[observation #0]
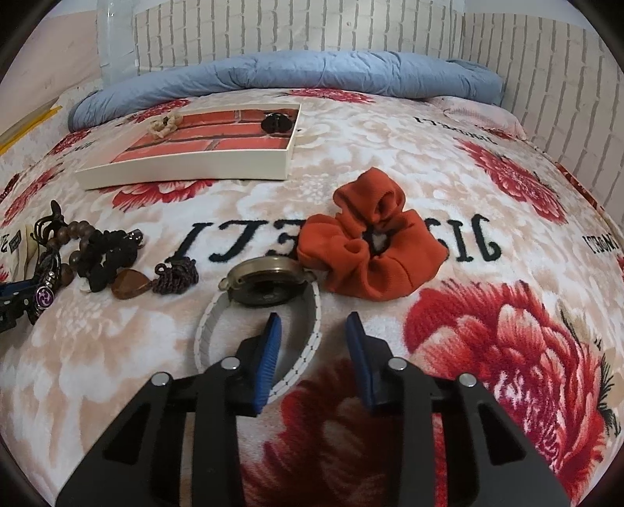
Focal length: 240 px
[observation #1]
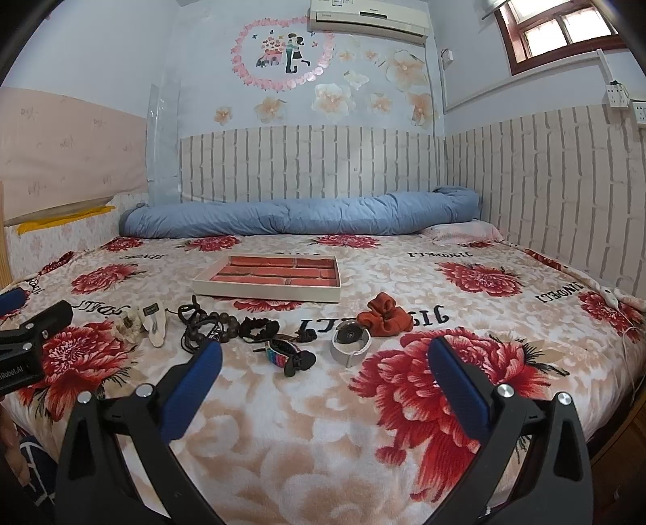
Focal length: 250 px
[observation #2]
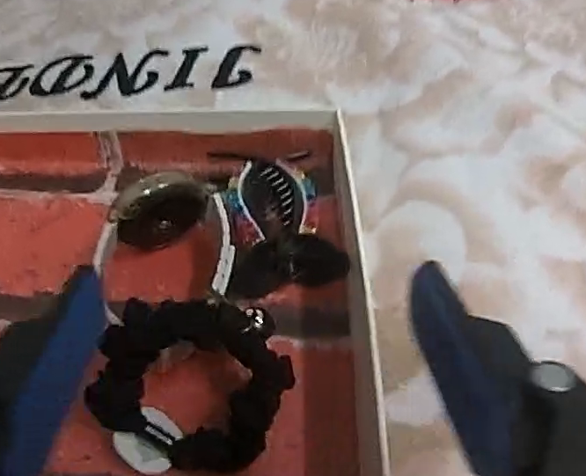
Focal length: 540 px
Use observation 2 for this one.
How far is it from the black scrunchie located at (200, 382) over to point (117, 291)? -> 57 millimeters
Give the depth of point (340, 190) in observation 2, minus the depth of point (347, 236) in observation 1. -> -901 millimeters
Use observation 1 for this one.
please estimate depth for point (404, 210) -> 1139 millimeters
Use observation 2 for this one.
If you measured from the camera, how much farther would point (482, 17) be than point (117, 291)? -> 152 millimeters
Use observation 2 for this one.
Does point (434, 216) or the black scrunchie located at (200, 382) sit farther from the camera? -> point (434, 216)
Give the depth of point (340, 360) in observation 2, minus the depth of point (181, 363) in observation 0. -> 103 millimeters
